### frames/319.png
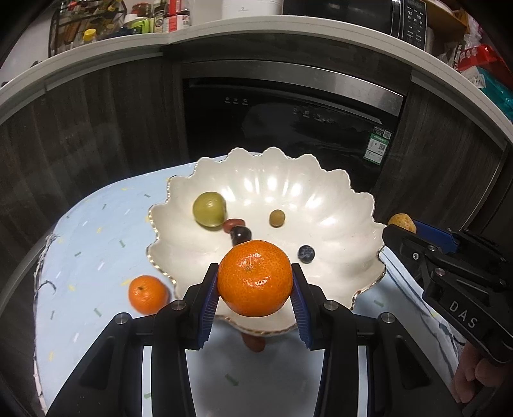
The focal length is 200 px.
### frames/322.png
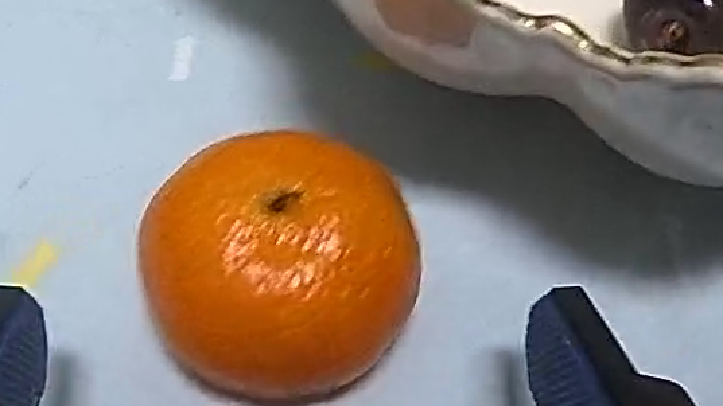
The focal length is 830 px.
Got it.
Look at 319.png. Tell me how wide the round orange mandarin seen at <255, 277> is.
1.6 in
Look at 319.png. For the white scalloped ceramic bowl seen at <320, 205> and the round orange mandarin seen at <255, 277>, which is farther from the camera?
The white scalloped ceramic bowl
